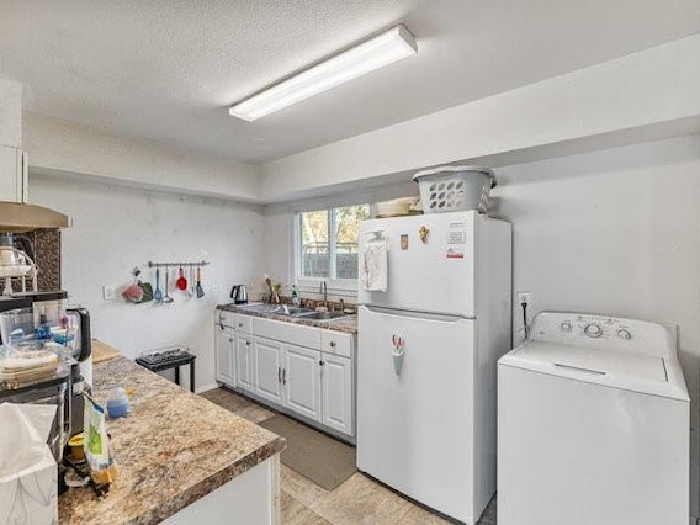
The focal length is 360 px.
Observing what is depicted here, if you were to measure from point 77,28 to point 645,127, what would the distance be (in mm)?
2558

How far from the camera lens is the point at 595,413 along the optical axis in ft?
5.05

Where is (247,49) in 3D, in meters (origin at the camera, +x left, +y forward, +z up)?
(0.47, 1.64, 0.96)

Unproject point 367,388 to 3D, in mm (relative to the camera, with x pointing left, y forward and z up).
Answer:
(-110, 2318, -801)

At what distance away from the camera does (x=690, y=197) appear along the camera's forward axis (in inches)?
75.1

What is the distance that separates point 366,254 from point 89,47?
1.70 meters

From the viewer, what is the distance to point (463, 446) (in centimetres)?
191

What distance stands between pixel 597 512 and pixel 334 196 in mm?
2890

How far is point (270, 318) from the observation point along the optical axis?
125 inches

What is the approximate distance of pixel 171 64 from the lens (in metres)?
1.75

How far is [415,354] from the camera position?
6.82 ft

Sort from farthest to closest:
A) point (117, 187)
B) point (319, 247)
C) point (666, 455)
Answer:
1. point (319, 247)
2. point (117, 187)
3. point (666, 455)

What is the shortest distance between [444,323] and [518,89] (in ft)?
4.47

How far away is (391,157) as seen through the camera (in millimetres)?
2623

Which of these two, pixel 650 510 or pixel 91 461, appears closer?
pixel 91 461

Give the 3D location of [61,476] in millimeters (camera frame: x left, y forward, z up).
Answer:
(699, 857, -517)

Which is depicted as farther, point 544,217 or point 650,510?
point 544,217

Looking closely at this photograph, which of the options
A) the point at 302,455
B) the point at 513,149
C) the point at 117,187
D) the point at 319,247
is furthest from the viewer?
the point at 319,247

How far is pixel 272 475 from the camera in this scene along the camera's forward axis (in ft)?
3.64

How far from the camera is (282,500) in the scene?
6.95 feet

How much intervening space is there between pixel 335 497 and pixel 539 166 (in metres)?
2.37

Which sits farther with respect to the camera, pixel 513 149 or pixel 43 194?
pixel 43 194

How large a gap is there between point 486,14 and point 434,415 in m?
1.90
